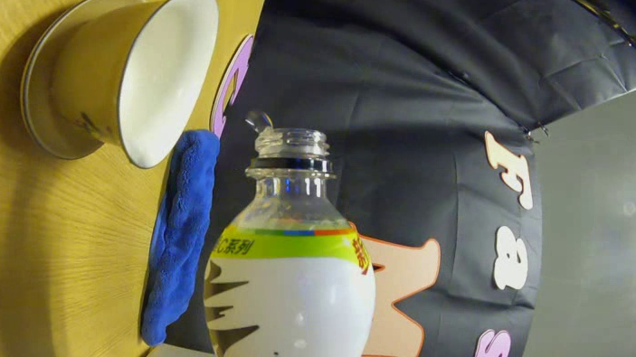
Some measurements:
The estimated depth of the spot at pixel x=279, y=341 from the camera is 6.6 cm.
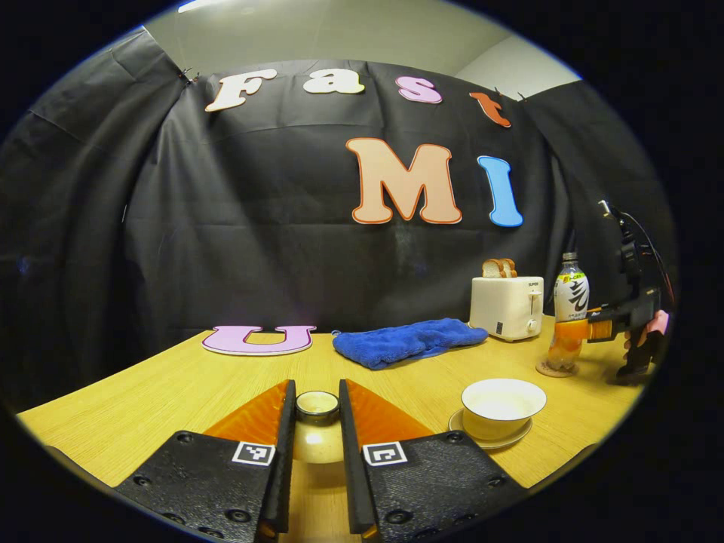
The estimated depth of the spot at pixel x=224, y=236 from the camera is 64.4 cm.
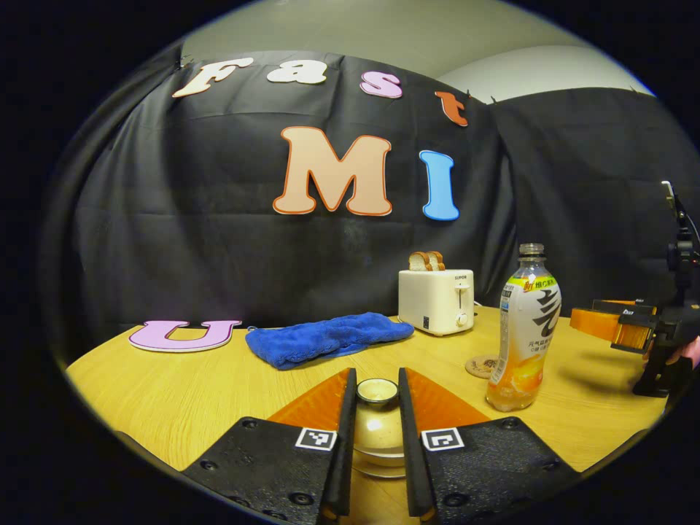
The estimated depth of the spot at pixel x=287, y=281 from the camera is 67.1 cm.
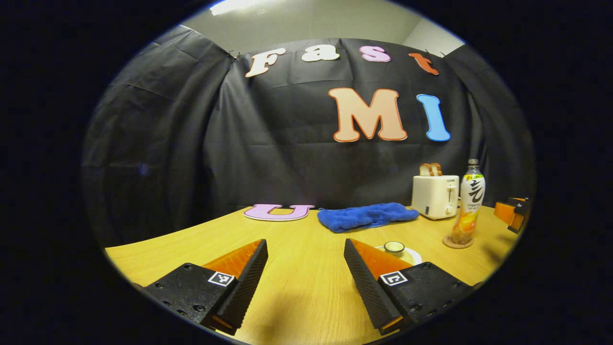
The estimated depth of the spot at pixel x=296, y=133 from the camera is 74.5 cm.
